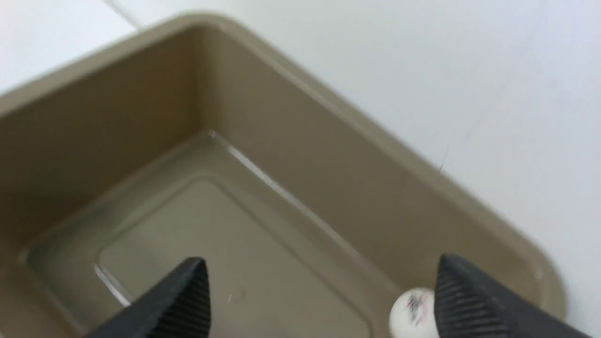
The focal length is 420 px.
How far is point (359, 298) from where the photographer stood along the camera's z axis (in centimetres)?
30.8

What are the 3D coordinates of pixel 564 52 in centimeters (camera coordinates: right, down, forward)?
(11.5, -5.6, 19.3)

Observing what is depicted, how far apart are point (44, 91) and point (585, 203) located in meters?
0.304

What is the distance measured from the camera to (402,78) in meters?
0.258

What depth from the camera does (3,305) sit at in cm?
19.3

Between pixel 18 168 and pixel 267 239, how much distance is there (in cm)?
16.4

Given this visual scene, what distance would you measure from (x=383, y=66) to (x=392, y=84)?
1.2 cm

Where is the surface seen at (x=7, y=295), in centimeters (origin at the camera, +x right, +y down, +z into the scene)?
(-14.9, 5.8, 21.0)

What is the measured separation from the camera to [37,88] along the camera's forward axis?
9.50 inches

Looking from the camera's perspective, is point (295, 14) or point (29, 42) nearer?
point (295, 14)

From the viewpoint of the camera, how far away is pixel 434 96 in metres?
0.250

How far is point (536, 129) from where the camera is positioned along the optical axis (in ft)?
0.728

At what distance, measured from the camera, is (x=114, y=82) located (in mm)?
275

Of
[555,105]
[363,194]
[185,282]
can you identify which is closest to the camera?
[185,282]

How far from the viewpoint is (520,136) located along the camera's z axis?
0.230 m

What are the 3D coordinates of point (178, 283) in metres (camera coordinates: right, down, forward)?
(-0.030, 0.024, 0.098)

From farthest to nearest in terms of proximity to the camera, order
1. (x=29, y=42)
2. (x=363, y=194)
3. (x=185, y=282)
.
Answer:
(x=29, y=42), (x=363, y=194), (x=185, y=282)

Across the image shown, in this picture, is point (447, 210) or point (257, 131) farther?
point (257, 131)

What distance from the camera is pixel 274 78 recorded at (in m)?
0.294

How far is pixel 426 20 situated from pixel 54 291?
27.3 cm

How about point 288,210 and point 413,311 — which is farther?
point 288,210

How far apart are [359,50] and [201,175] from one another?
157 millimetres

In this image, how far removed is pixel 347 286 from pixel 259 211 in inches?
3.43
